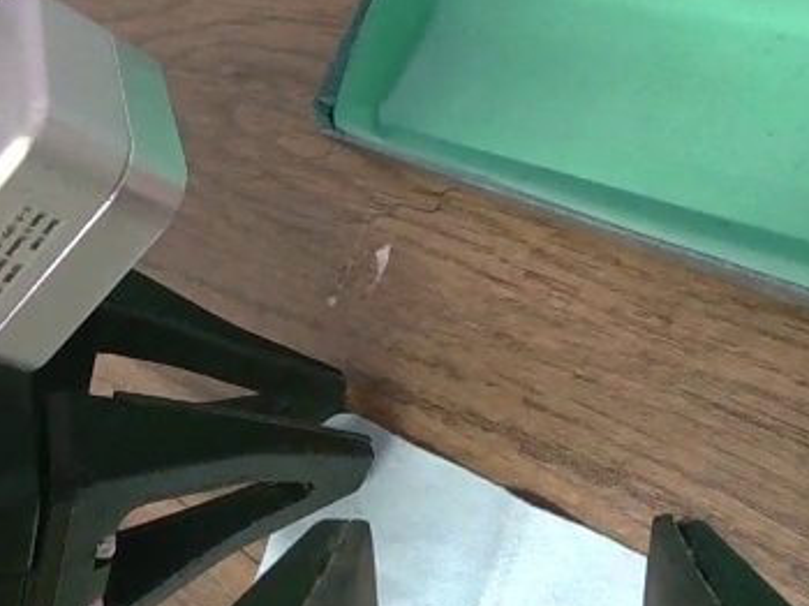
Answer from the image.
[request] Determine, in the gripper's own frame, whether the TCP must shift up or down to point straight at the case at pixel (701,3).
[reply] up
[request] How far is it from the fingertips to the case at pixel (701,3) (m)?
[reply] 0.153 m
